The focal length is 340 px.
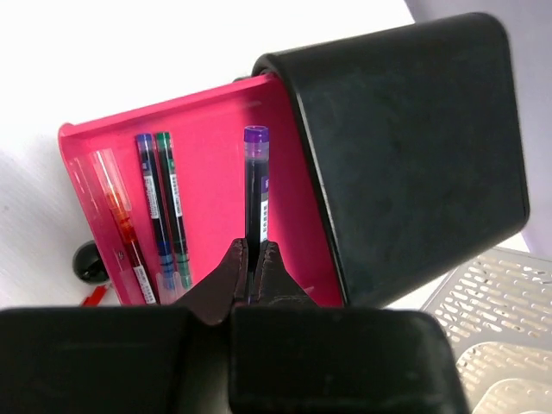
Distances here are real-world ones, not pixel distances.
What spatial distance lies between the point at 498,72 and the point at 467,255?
139 mm

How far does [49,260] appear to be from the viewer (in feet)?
1.031

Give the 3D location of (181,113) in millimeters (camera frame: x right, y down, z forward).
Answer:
(-58, -64, 222)

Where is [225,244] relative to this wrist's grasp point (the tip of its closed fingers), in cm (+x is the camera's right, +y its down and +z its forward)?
(-2.7, 0.8, 9.9)

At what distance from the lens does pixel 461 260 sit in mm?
262

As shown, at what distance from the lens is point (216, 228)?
0.805 ft

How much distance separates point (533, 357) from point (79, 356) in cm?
52.8

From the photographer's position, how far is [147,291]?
24.3 cm

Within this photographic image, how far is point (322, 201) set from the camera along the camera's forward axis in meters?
0.209

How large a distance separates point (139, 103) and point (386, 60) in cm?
23.3

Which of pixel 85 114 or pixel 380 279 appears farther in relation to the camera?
pixel 85 114

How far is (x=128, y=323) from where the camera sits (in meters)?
0.033

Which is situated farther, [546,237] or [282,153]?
[546,237]

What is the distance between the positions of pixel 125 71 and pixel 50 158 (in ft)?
0.353

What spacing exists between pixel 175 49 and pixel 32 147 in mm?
163

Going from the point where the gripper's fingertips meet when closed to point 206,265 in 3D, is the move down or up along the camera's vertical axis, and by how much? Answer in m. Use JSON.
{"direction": "down", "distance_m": 0.023}

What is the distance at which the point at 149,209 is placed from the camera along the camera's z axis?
0.770ft

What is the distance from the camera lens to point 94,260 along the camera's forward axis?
0.216m

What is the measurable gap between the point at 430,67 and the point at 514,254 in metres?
0.375

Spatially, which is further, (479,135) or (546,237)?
(546,237)

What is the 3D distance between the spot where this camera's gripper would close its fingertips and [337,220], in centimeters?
8.0

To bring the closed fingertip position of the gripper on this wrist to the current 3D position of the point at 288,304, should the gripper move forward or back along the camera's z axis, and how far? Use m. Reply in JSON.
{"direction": "back", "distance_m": 0.069}

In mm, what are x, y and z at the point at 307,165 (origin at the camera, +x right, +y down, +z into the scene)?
(23, -27, 206)

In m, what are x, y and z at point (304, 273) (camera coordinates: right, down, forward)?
(0.027, 0.049, 0.262)

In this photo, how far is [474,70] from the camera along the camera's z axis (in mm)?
242

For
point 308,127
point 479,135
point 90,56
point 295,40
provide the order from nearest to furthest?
point 308,127, point 479,135, point 90,56, point 295,40

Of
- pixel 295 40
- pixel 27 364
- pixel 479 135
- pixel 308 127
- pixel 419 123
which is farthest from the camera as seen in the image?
pixel 295 40
